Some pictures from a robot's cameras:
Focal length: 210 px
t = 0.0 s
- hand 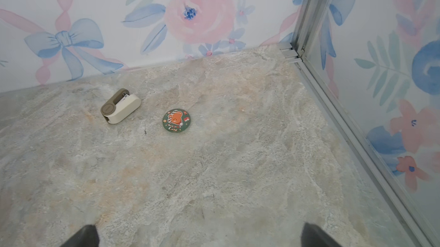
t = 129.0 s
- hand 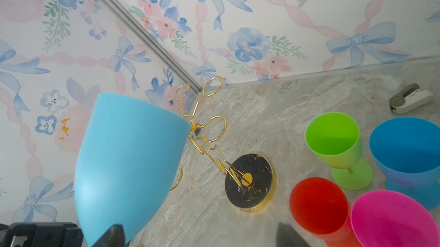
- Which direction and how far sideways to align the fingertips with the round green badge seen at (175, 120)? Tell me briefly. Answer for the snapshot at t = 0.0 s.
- For the round green badge seen at (175, 120): 3.8 centimeters left.
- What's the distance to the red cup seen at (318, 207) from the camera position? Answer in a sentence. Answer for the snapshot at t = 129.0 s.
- The depth is 37.3 centimeters.
